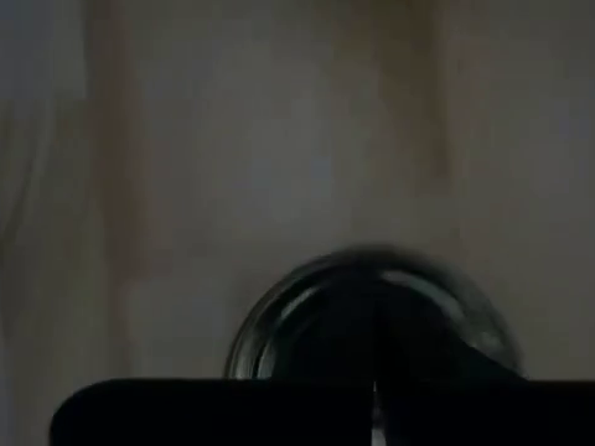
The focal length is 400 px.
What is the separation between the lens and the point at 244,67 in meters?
0.16

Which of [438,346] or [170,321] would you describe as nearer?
[438,346]

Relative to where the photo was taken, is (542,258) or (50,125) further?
(50,125)

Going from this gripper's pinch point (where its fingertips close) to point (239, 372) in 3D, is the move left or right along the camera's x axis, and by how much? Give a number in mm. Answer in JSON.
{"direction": "left", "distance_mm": 42}

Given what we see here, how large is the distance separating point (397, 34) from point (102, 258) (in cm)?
14.5

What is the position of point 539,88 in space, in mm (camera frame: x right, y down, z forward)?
(94, -52, 148)

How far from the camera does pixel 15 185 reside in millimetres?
168

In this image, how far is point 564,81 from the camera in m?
0.15

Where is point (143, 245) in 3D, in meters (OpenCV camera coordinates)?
(-0.059, 0.009, 0.161)

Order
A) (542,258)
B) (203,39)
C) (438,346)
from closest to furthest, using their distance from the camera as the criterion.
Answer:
1. (438,346)
2. (542,258)
3. (203,39)

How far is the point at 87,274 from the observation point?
162mm

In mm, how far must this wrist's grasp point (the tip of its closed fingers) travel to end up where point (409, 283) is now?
46

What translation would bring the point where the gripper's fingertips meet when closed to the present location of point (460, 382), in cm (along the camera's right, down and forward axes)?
(0.2, 0.3, -5.4)

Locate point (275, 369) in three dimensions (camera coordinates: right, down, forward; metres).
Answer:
(-0.008, 0.054, 0.149)

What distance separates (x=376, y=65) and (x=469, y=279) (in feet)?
0.30

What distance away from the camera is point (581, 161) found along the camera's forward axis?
0.14m

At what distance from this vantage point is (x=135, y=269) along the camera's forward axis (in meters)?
0.16

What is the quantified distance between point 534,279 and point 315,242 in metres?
0.08

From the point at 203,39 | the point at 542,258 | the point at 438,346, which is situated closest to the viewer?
the point at 438,346

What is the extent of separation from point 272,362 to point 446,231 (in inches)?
3.23

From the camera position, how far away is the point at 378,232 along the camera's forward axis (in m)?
0.15

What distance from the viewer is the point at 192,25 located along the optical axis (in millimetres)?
165

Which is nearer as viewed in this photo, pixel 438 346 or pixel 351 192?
pixel 438 346

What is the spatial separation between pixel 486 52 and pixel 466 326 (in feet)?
0.35

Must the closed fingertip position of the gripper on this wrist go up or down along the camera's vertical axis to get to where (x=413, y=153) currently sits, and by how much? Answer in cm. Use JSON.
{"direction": "up", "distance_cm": 4.6}

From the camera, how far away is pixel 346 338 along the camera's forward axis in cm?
6.9

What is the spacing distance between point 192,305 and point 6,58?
0.12 metres
